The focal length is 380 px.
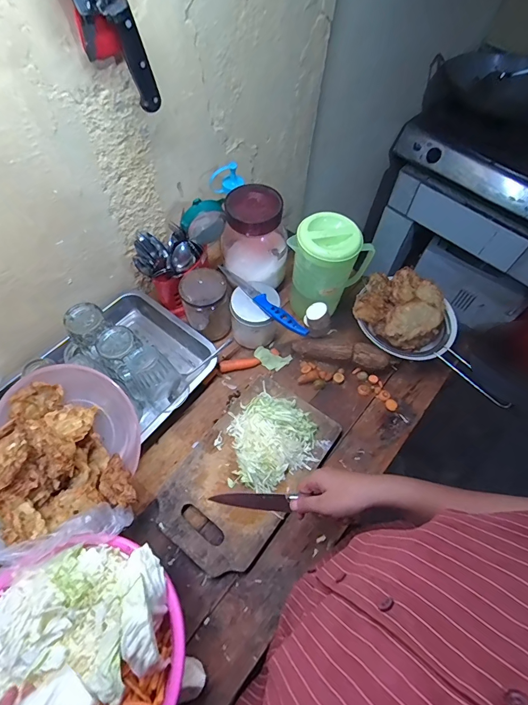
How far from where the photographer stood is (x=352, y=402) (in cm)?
69.8

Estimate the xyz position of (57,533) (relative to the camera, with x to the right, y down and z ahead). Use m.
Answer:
(-0.259, 0.227, 0.488)

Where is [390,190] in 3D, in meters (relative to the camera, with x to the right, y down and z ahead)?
(0.486, -0.621, 1.435)

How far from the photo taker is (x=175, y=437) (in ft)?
2.18

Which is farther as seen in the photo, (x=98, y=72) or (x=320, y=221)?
(x=320, y=221)

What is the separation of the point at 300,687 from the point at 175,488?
0.38m

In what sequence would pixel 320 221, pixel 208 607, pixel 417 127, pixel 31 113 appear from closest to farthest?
pixel 31 113, pixel 208 607, pixel 320 221, pixel 417 127

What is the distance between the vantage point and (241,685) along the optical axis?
0.50 m

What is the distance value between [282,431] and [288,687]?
14.61 inches

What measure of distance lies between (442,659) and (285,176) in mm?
965

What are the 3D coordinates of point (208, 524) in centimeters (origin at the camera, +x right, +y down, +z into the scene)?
(-8.6, 26.6, 59.9)

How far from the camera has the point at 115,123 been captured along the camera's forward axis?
1.811 feet

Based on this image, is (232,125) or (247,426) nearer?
(247,426)

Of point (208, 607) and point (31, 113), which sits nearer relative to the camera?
point (31, 113)

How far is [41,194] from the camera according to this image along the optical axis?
539 mm

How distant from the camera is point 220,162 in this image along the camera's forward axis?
0.76m

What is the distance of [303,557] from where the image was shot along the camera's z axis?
0.58 metres

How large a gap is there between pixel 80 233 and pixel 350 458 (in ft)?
1.92

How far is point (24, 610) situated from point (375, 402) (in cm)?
58.0

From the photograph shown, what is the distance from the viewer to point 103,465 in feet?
1.85

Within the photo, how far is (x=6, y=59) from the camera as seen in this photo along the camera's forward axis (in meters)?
0.42

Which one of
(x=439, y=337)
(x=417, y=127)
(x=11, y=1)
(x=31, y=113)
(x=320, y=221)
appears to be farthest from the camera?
(x=417, y=127)

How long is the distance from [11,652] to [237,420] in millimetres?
385
